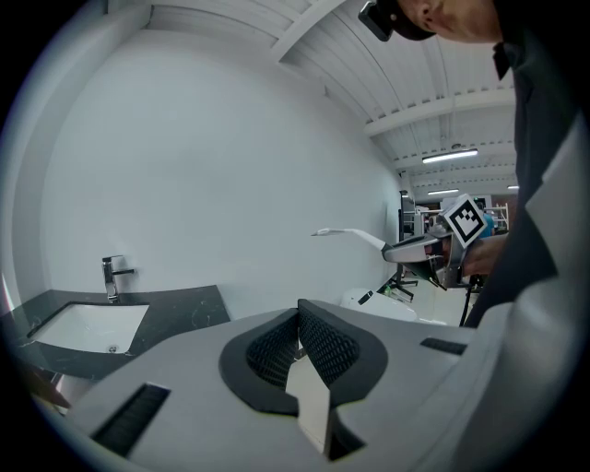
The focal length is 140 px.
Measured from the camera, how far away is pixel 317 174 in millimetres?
1030

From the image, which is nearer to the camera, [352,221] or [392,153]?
[352,221]

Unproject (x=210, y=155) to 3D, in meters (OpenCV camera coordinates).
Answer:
(-0.434, -0.410, 0.588)

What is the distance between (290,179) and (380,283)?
1.93 metres

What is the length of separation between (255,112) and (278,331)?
43.24 inches

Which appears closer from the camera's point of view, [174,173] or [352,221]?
[174,173]

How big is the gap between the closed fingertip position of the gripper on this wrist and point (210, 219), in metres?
0.67

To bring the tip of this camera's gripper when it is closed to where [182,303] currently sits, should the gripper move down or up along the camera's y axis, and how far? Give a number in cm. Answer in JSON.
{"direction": "down", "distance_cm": 20.0}

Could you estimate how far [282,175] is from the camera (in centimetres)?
84.6

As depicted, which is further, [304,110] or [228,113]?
[304,110]

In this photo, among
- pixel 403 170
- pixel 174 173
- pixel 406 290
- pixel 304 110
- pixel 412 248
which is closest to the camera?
pixel 412 248

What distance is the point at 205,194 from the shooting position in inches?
23.19

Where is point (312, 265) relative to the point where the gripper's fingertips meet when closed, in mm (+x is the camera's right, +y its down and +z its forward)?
(110, 170, 886)

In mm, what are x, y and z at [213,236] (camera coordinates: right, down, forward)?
(-400, 5, 620)

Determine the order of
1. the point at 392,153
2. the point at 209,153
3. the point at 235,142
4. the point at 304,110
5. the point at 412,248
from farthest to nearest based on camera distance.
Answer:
the point at 392,153
the point at 304,110
the point at 235,142
the point at 209,153
the point at 412,248

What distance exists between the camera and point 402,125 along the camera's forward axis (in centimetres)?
161.2

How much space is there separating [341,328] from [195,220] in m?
0.71

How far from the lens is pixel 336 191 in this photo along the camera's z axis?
116.7 cm

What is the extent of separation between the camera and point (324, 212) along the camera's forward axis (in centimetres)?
107.0

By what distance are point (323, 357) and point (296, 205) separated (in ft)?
2.91

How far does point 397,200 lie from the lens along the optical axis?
246.0 centimetres

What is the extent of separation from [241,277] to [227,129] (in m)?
0.83

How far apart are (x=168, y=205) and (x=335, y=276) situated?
48.64 inches

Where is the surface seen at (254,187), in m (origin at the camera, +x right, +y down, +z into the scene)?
(-0.229, -0.269, 0.741)

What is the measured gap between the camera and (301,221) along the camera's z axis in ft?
3.08

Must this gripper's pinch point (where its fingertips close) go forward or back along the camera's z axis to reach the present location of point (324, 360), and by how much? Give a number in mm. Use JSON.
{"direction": "back", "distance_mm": 38}

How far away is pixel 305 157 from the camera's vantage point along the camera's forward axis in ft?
3.14
